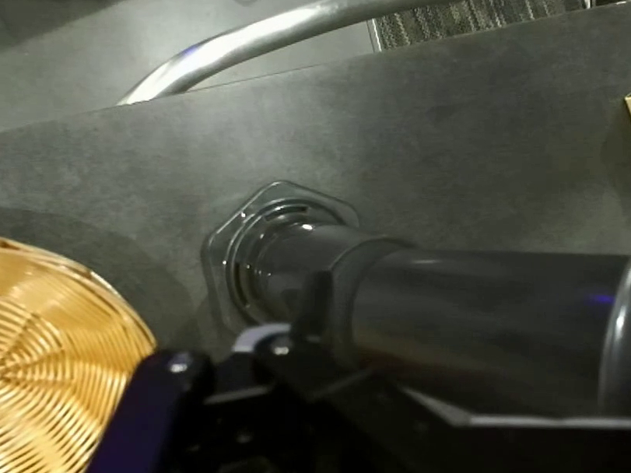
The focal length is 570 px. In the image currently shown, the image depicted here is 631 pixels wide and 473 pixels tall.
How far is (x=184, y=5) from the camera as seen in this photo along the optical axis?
43.33 inches

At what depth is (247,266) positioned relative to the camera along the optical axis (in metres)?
0.320

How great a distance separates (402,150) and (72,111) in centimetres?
83.4

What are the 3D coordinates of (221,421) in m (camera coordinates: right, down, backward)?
(-0.018, 0.036, -0.114)

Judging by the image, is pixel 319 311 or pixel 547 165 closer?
pixel 319 311

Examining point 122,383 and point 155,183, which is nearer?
point 122,383

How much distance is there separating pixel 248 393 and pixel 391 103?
0.934ft

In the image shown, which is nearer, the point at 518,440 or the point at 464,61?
the point at 518,440

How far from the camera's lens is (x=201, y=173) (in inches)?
12.90

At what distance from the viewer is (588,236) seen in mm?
439

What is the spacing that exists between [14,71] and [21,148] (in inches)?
32.51

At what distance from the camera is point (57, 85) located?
3.388 ft

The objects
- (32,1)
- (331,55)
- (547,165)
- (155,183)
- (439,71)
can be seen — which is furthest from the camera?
(331,55)

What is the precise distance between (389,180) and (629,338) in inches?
10.20

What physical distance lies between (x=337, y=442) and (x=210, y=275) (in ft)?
0.805

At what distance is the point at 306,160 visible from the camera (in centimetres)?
34.8

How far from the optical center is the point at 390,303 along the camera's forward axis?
191mm

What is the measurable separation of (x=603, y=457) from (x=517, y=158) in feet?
1.152

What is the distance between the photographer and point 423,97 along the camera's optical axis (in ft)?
1.227

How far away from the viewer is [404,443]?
0.081 m

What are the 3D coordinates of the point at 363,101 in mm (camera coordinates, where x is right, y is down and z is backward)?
(31, -85, -359)

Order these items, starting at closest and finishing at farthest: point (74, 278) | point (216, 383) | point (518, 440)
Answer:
point (518, 440), point (216, 383), point (74, 278)

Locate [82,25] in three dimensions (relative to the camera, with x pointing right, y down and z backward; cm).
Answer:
(-39.7, -36.5, -104.1)
